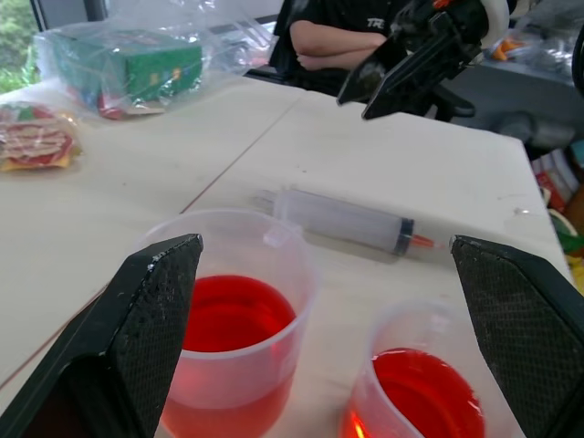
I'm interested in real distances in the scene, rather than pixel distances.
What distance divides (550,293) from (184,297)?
7.7 centimetres

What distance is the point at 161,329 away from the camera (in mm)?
73

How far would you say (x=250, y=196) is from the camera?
0.391 m

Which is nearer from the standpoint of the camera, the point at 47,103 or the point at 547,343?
the point at 547,343

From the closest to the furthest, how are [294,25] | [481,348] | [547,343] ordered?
[547,343], [481,348], [294,25]

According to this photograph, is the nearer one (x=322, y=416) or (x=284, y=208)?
(x=322, y=416)

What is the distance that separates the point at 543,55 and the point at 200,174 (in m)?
1.373

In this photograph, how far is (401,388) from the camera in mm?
190

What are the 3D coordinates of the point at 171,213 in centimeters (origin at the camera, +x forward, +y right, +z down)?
(35.6, -12.0, -0.8)

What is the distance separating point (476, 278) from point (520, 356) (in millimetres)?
22

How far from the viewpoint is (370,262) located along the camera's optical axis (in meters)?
0.327

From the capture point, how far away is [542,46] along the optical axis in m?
1.248

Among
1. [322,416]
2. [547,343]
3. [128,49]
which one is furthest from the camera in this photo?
[128,49]

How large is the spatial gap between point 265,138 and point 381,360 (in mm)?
386

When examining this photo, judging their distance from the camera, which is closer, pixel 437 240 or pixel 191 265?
pixel 191 265

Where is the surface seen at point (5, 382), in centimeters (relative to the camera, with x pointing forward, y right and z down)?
(21.4, -17.3, 9.8)

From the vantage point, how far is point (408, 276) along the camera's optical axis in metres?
0.317

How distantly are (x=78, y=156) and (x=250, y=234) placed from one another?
1.056 ft

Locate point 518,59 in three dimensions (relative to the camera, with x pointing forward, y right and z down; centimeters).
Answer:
(126.4, 80.6, -57.5)

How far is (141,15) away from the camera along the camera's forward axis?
54.4cm

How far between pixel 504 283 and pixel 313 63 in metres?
1.120

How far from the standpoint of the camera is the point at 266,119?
569 millimetres

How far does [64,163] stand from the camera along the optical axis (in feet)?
1.272
